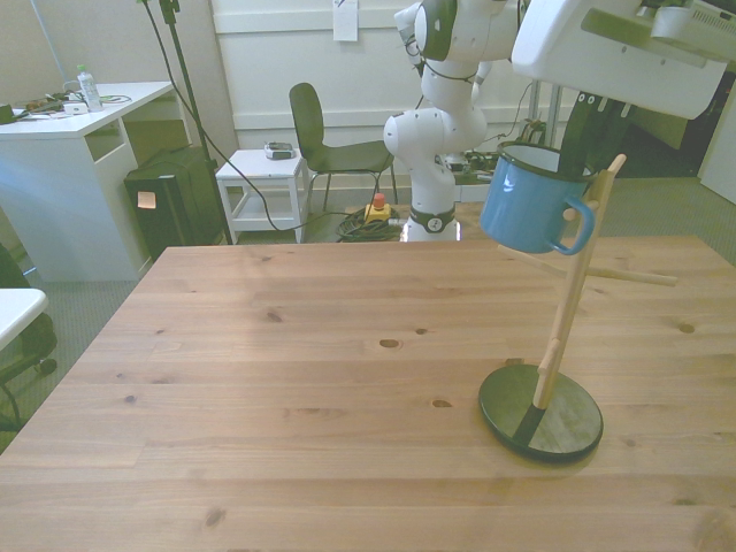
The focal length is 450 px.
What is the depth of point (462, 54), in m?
0.757
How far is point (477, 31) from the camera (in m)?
0.725
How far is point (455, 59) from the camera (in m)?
0.771
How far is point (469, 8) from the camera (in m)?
0.704
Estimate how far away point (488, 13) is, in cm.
71.2
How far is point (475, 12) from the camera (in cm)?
70.7
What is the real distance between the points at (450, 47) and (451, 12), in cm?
5.4
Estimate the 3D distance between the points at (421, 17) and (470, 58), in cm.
10.8
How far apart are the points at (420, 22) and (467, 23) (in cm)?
7.7
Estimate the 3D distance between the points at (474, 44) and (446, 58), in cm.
4.9
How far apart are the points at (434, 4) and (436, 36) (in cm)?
4.6
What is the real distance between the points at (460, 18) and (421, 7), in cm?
7.1
